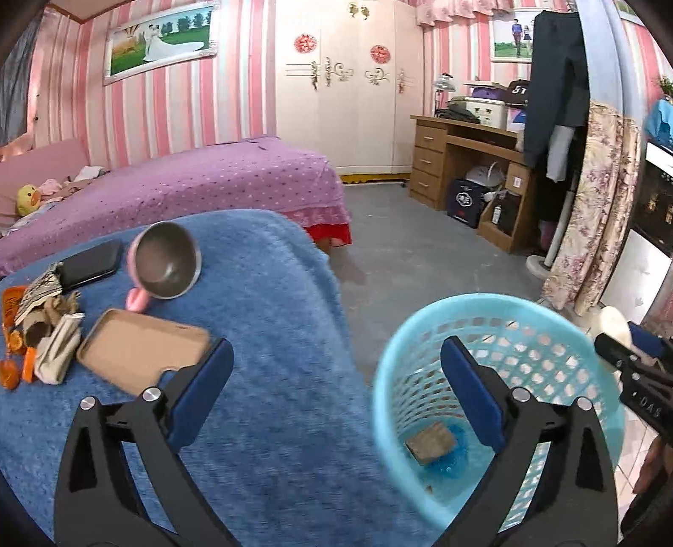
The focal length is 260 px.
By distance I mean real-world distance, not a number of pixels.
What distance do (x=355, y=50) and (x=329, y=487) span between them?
276.9 cm

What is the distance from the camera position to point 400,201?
2.095m

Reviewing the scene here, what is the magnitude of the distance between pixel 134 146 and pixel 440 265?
3064 millimetres

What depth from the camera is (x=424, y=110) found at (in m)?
2.356

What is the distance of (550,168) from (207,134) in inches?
115.53

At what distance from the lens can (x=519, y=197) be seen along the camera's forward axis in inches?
47.78

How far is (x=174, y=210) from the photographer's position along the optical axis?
80.7 centimetres

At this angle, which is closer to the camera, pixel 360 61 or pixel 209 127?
pixel 360 61

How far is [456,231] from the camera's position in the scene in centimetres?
161.7

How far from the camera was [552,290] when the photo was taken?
2.846 feet

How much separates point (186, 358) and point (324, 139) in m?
2.397

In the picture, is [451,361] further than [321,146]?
No

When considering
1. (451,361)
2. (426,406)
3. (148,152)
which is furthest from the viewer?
(148,152)

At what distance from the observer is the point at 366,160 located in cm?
245.0

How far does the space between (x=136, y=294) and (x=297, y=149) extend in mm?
1095

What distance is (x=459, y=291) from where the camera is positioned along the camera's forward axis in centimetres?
107.9

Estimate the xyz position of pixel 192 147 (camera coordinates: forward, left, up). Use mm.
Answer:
(2241, 1532, 1326)

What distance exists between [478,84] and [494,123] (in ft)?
1.192

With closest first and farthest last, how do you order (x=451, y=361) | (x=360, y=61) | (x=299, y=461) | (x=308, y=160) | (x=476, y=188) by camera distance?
(x=451, y=361)
(x=299, y=461)
(x=308, y=160)
(x=476, y=188)
(x=360, y=61)

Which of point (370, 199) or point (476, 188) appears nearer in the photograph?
point (476, 188)

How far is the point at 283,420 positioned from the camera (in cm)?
14.2

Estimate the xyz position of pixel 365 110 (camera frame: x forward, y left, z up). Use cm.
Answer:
(216.3, -28.6, 156.0)

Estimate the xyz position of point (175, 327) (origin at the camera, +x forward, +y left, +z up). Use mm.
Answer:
(190, 137, -47)
